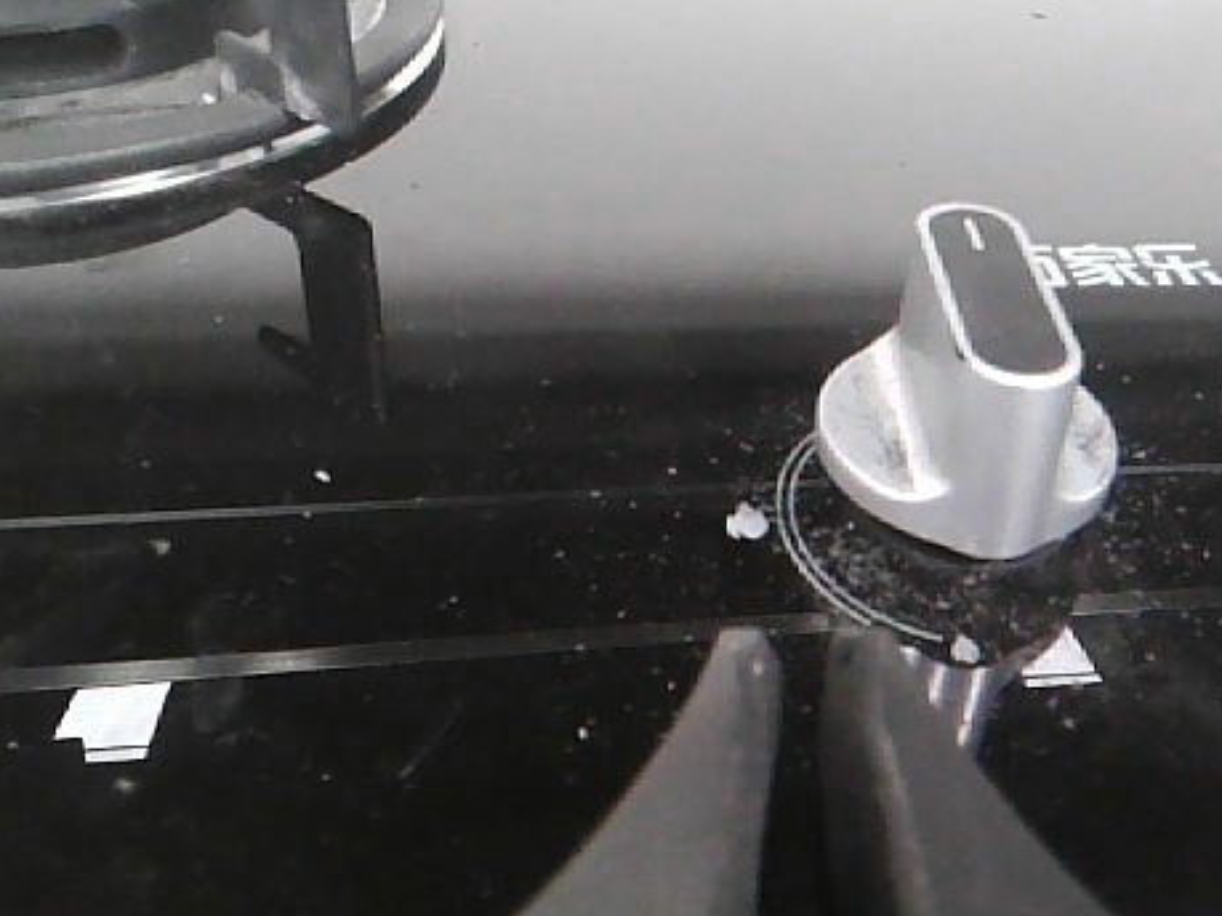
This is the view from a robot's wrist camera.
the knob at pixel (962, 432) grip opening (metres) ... 0.039
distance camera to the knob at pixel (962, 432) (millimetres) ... 173
